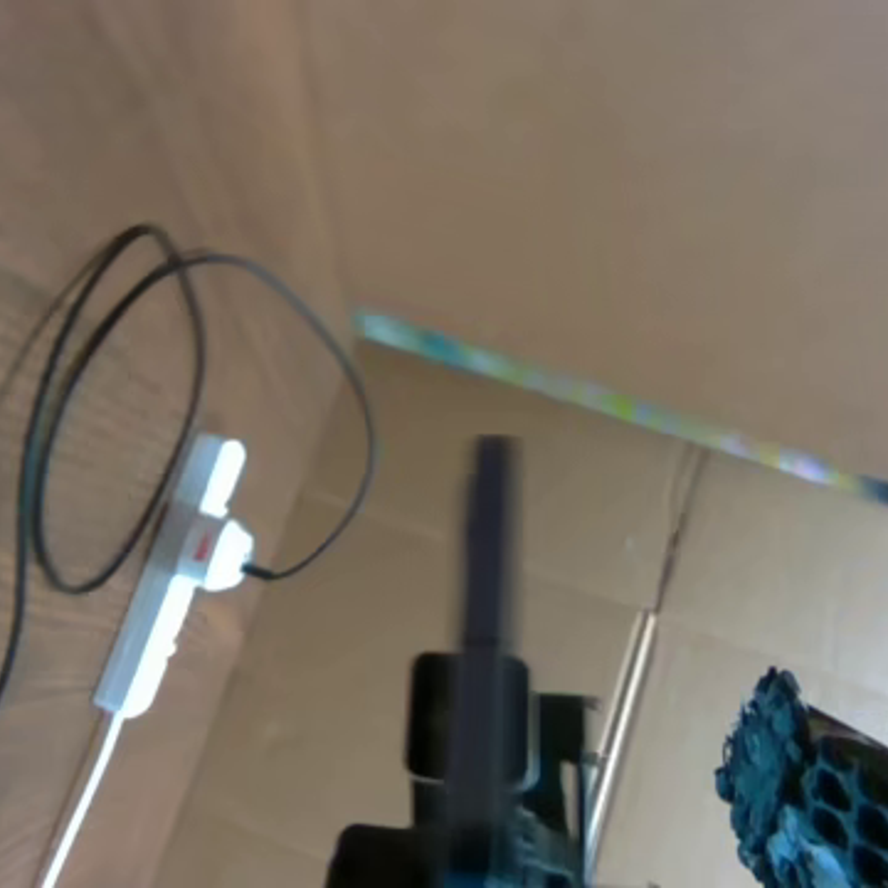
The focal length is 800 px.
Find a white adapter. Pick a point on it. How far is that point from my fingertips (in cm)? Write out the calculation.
Where the fingertips would meet: pixel (359, 728), depth ≈ 9.5 cm
White adapter: pixel (203, 543), depth ≈ 54.6 cm
Forward = object depth − fingertip depth = 54.6 − 9.5 = 45.1 cm
Right of the fingertips ≈ -11.1 cm
Down from the fingertips ≈ 3.3 cm
Straight-line distance = √(forward² + right² + down²) = √(45.1² + (-11.1)² + 3.3²) = 46.6 cm
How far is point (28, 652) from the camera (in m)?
0.432
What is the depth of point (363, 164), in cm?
65.6
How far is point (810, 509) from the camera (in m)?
0.930
